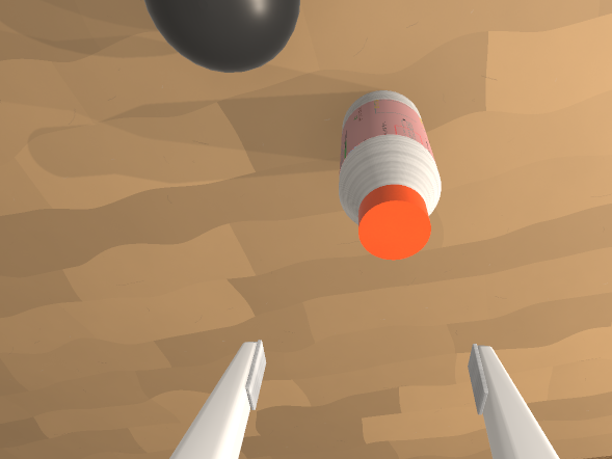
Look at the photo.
the bottle at x=388, y=174 distance from lens	18.6 cm
distance camera to the ball at x=224, y=23	18.0 cm
the spot at pixel x=607, y=80 / the bottle at x=388, y=174 distance	15.7 cm
depth diff the spot at pixel x=2, y=132 - the spot at pixel x=413, y=35	5.9 cm
spatial distance the ball at x=224, y=23 to the spot at pixel x=483, y=3	13.4 cm
viewer distance to the spot at pixel x=483, y=3	22.1 cm
direct distance the spot at pixel x=413, y=35–the spot at pixel x=525, y=374	31.6 cm
depth reading for the spot at pixel x=525, y=374	38.6 cm
